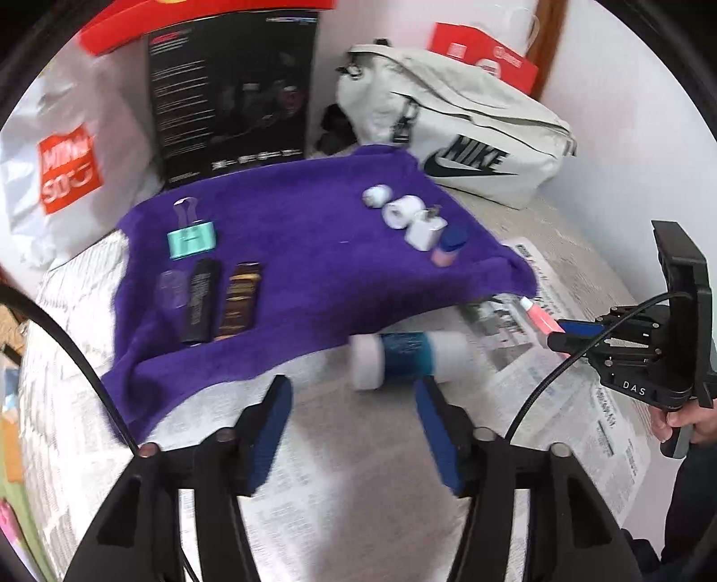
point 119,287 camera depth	16 centimetres
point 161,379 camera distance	14 centimetres
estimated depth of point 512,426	17 centimetres
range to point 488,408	18 centimetres
